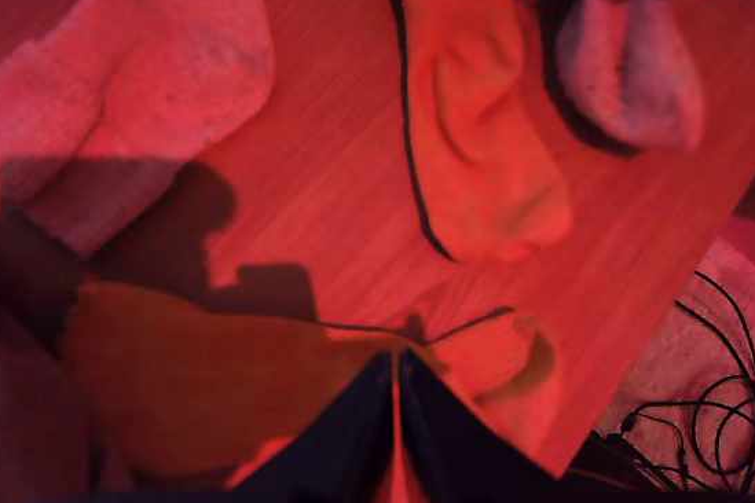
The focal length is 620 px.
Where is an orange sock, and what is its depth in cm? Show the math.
Pixel: (491, 183)
Edges: (408, 87), (521, 55)
Size in the image = √((521 - 408)² + (87 - 55)²) = 117 px
Real size ≈ 5.6 cm
Distance from the camera = focal length · real size / size in the image = 620 · 5.6 / 117 = 29.7 cm
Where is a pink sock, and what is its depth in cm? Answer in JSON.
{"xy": [87, 121], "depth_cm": 25.5}
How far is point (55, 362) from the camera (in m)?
0.232
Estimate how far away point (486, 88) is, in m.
0.293
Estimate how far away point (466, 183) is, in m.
0.292
